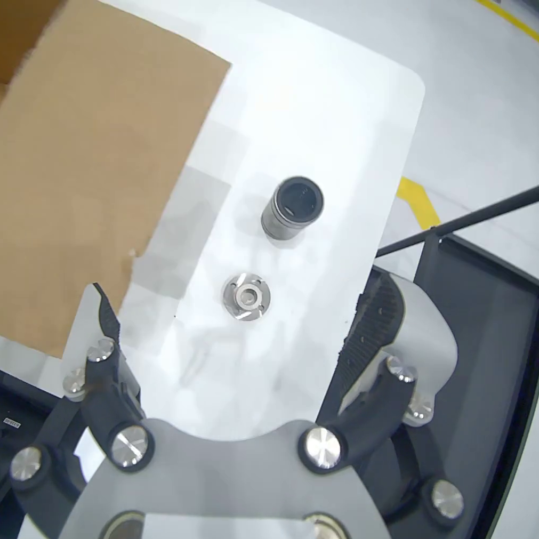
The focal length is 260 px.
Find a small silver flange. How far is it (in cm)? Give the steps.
Position in the image: (247, 292)
Endpoints: (246, 272), (246, 320)
Span in the image = 320 - 272 = 48 px
Real span ≈ 5.7 cm
Distance = focal length · real span / span in the image = 260 · 5.7 / 48 = 30.9 cm
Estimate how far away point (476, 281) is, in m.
0.561
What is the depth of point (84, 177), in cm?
15.3
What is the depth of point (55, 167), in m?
0.150
